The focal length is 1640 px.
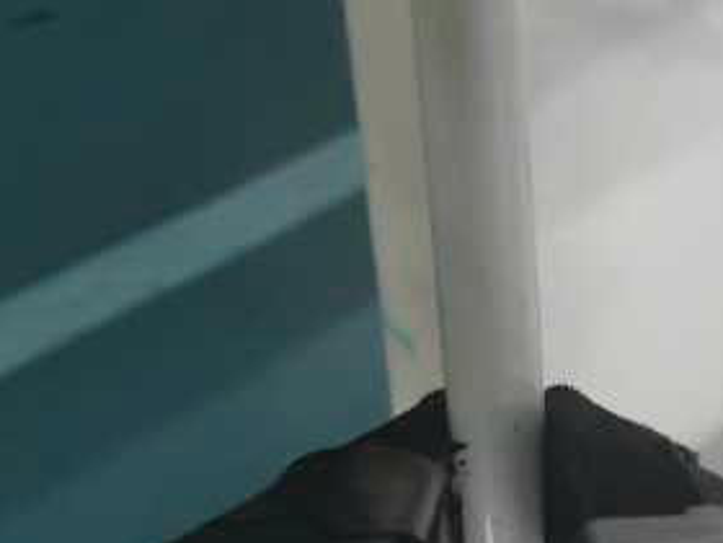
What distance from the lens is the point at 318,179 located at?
0.932 feet

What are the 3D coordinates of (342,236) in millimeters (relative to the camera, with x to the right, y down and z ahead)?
(-3, -6, 291)

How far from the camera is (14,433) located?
0.269 m

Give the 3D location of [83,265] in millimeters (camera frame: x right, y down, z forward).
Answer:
(-44, -1, 266)

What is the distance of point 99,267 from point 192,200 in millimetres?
19

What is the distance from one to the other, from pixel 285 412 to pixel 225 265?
31 millimetres

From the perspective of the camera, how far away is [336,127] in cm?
28.3

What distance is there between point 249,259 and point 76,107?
0.136 ft

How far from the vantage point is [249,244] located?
281mm

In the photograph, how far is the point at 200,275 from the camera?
0.910ft

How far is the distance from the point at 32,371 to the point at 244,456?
0.044 meters

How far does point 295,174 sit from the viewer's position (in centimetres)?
28.1

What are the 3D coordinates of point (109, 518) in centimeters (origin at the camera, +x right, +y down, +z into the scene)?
(-4.3, 4.2, 28.5)

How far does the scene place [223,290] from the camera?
28.1 cm

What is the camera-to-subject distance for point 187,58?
0.264 meters

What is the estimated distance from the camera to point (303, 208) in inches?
11.19

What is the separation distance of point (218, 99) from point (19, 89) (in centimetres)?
3.3
